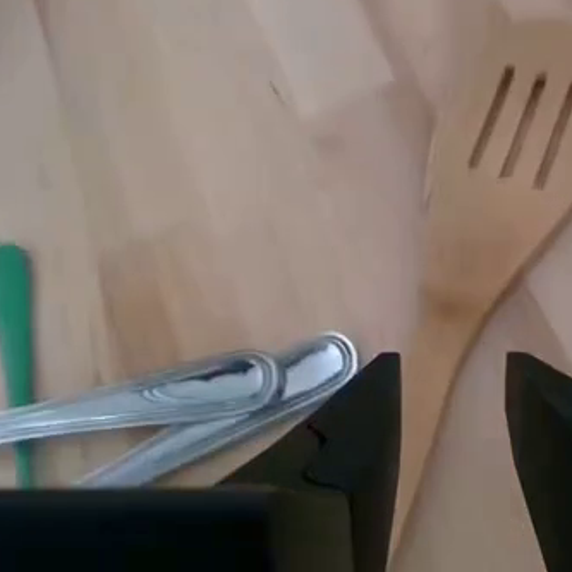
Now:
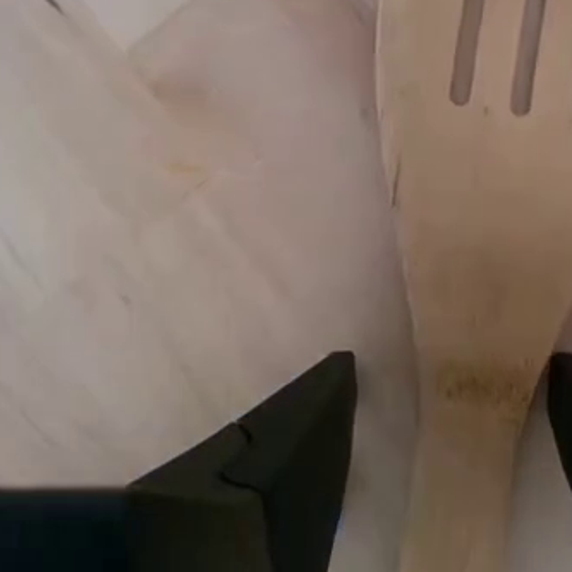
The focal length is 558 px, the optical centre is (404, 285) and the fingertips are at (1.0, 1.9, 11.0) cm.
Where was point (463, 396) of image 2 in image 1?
[443, 310]
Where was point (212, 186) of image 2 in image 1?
[330, 191]
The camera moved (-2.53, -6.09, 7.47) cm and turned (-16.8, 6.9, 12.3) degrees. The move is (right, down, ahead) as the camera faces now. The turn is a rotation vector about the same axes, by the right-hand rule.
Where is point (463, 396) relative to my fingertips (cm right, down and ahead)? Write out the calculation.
In image 1: (443, 310)
Lens distortion: small
Corrected for the turn = (443, 310) rotated by (16.8, -6.9, -12.3) degrees = (362, 143)
Parallax in y = 143 − 396 = -253 px
Pixels from centre = 143 − 285 = -142 px
Depth = (focal length × move down − pixels from centre × move ahead) ÷ parallax = (558 × (-6.09) − (-142) × 7.47) ÷ (-253) = (-3398.22 − (-1060.74)) ÷ (-253) = -2337.48 ÷ (-253) = 9.2 cm
Right of the camera = (x − centre x) × depth ÷ focal length = (463 − 404) × 9.2 ÷ 558 = 1.0 cm
Down from the camera = (y − centre y) × depth ÷ focal length = (396 − 285) × 9.2 ÷ 558 = 1.8 cm
From the fingertips = (right, down, depth) − fingertips = (1.0, 1.8, 9.2) − (1.0, 1.9, 11.0) = (0.0, -0.1, -1.8) cm
Is that point where the fingertips would close? yes
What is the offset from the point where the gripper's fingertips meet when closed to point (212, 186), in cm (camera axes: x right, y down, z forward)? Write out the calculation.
In image 1: (330, 191)
Lens distortion: small
Corrected for the turn = (330, 191) rotated by (16.8, -6.9, -12.3) degrees = (210, 33)
Parallax in y = 33 − 186 = -153 px
Pixels from centre = 33 − 285 = -252 px
Depth = (focal length × move down − pixels from centre × move ahead) ÷ parallax = (558 × (-6.09) − (-252) × 7.47) ÷ (-153) = (-3398.22 − (-1882.44)) ÷ (-153) = -1515.78 ÷ (-153) = 9.9 cm
Right of the camera = (x − centre x) × depth ÷ focal length = (212 − 404) × 9.9 ÷ 558 = -3.4 cm
Down from the camera = (y − centre y) × depth ÷ focal length = (186 − 285) × 9.9 ÷ 558 = -1.8 cm
From the fingertips = (right, down, depth) − fingertips = (-3.4, -1.8, 9.9) − (1.0, 1.9, 11.0) = (-4.4, -3.7, -1.1) cm
Is that point where the fingertips would close? no
